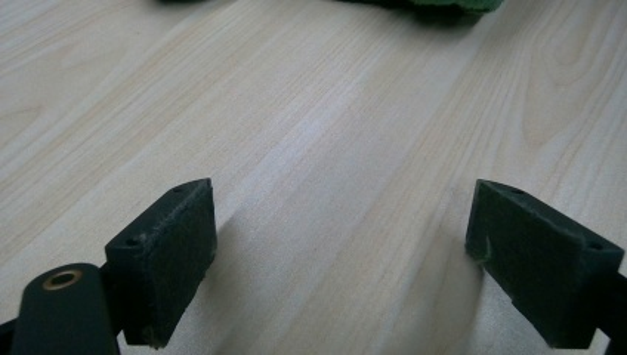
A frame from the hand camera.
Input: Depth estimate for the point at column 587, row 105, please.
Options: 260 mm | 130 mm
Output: 130 mm
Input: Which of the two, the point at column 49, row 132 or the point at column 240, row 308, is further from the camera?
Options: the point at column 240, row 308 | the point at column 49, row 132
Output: the point at column 49, row 132
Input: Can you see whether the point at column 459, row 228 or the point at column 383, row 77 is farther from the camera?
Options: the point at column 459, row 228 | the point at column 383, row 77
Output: the point at column 383, row 77
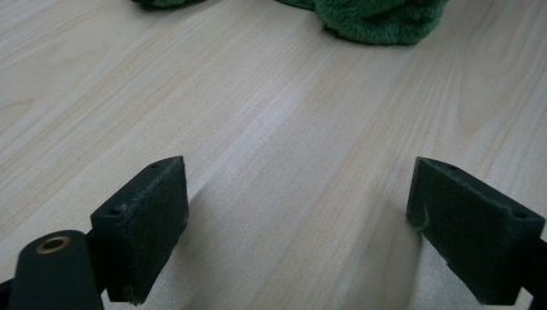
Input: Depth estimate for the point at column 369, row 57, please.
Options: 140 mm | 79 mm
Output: 140 mm
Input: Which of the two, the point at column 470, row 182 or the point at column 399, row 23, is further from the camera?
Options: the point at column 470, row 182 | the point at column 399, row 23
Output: the point at column 399, row 23
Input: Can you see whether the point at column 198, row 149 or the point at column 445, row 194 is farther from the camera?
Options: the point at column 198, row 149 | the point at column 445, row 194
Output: the point at column 198, row 149
